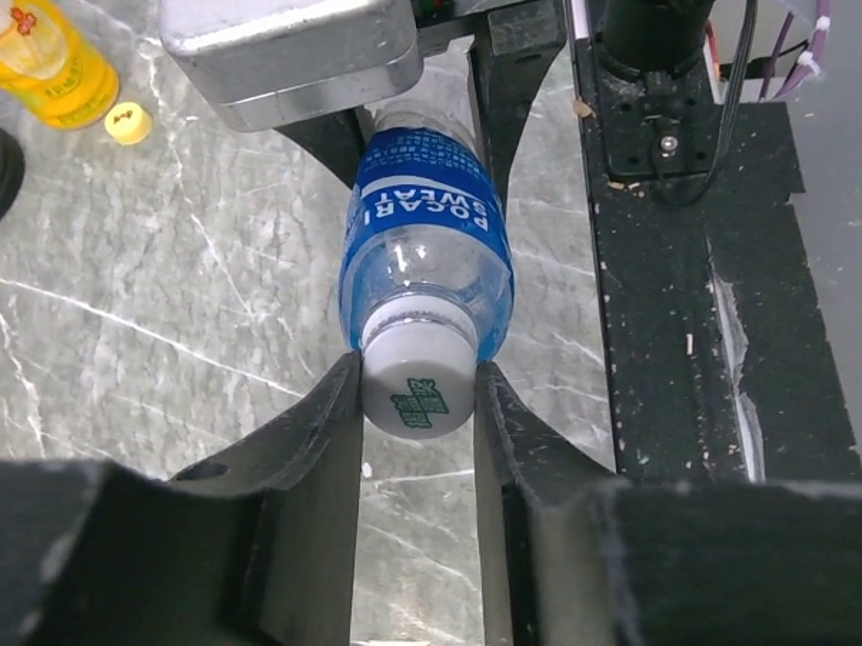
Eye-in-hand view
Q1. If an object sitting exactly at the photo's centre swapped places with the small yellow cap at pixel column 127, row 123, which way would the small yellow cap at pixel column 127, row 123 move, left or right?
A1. right

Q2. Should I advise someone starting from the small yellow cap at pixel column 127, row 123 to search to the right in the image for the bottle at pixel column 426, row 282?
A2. yes

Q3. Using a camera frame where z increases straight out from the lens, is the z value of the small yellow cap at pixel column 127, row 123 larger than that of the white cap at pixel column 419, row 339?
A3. yes

